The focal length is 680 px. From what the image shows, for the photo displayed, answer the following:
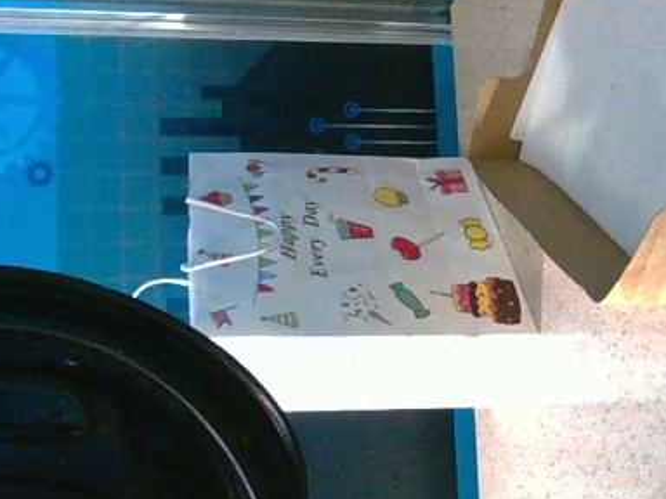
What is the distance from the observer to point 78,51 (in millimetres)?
728

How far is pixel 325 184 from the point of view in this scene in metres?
0.622

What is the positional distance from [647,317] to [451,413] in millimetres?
352

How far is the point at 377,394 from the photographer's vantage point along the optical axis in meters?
0.567

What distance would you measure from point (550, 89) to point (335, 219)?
19.5cm

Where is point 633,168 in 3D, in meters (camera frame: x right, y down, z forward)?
(0.177, -0.047, 0.421)

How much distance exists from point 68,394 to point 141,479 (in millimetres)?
16

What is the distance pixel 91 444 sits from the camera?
9.3 centimetres

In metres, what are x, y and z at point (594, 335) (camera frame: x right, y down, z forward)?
(0.177, 0.059, 0.471)

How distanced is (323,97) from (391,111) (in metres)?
0.078

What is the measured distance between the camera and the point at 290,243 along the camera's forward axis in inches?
22.08

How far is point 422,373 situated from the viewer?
1.815ft

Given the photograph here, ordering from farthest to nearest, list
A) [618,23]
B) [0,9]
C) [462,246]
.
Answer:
1. [0,9]
2. [462,246]
3. [618,23]

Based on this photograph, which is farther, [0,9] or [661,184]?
[0,9]

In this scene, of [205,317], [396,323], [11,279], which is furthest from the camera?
[396,323]

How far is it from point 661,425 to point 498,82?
26.4cm

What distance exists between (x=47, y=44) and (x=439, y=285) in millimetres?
489

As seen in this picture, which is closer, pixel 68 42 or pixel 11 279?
pixel 11 279

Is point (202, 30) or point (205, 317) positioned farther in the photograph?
point (202, 30)

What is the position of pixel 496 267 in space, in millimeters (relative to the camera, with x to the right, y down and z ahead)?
(137, 16, 585)

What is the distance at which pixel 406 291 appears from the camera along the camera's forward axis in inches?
21.62

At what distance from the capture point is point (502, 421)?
1.967ft

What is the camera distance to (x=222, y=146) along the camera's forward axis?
0.742 meters
